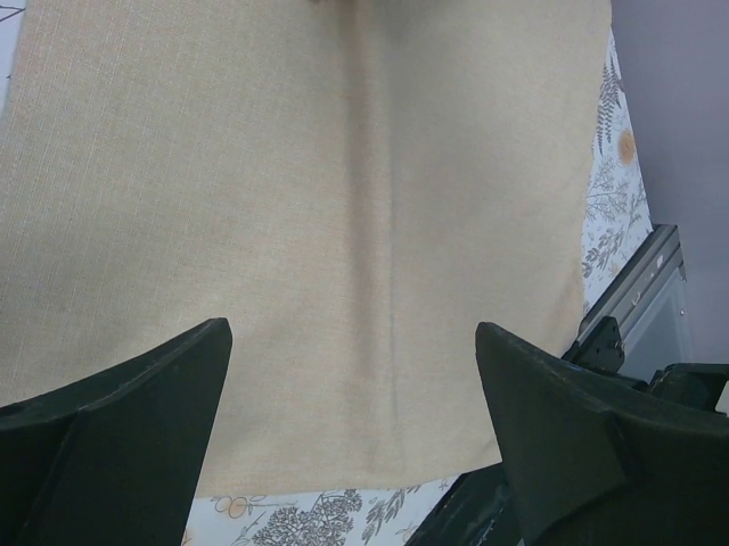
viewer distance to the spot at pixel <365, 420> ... 32 centimetres
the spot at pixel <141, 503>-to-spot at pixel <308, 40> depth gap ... 18 centimetres
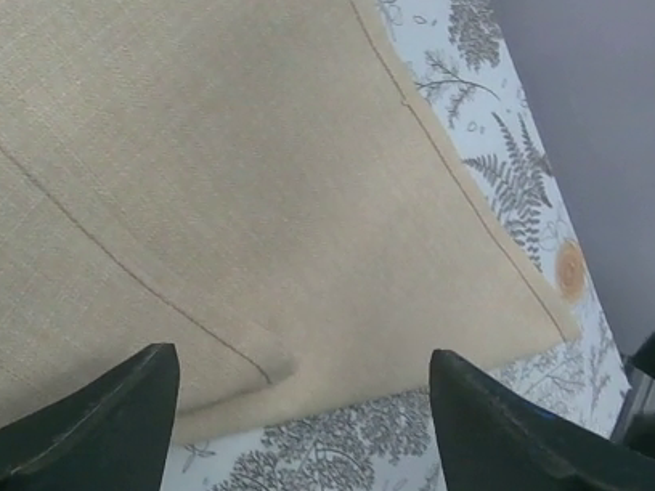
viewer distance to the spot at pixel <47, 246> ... 17 centimetres
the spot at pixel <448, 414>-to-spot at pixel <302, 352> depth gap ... 10 centimetres
